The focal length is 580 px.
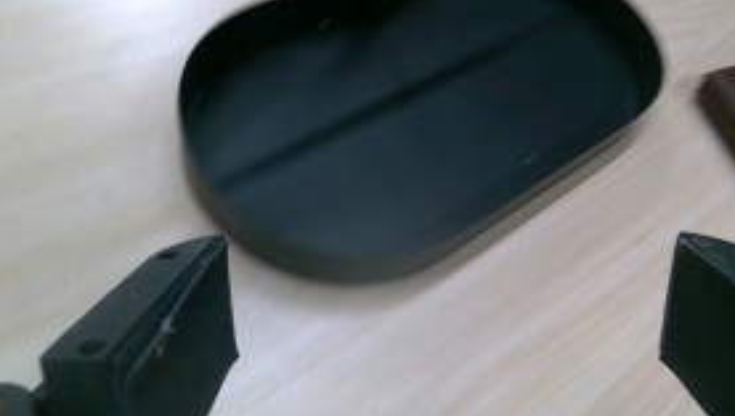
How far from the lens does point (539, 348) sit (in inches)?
9.99

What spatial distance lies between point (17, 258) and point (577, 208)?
0.260 m

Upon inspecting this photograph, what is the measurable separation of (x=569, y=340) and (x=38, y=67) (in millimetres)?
277

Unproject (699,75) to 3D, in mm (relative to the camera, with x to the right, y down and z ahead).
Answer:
(229, -92, 390)

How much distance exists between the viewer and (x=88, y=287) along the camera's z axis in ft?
0.748

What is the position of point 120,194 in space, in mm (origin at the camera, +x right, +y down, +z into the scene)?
(-106, -5, 252)

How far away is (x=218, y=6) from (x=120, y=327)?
0.947 feet

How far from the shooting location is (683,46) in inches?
15.94

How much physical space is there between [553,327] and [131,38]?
0.826ft

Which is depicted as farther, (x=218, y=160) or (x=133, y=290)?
(x=218, y=160)

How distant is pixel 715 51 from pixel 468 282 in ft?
0.961

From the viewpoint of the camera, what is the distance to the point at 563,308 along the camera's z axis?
267mm

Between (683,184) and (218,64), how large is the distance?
26.8 cm

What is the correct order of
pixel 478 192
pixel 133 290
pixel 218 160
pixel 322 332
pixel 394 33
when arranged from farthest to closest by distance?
pixel 394 33, pixel 478 192, pixel 218 160, pixel 322 332, pixel 133 290

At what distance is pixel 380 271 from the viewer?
24.1 cm

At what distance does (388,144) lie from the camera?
0.298 meters

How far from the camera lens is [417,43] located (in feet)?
1.121

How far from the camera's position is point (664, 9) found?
0.425 meters

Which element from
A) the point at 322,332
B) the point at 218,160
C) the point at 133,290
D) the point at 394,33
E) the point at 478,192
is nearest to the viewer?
the point at 133,290

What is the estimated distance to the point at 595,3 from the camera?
14.96 inches

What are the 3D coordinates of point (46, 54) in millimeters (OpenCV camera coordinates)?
(-152, -73, 282)

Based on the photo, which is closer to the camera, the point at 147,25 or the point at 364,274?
the point at 364,274

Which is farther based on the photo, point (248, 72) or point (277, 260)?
point (248, 72)
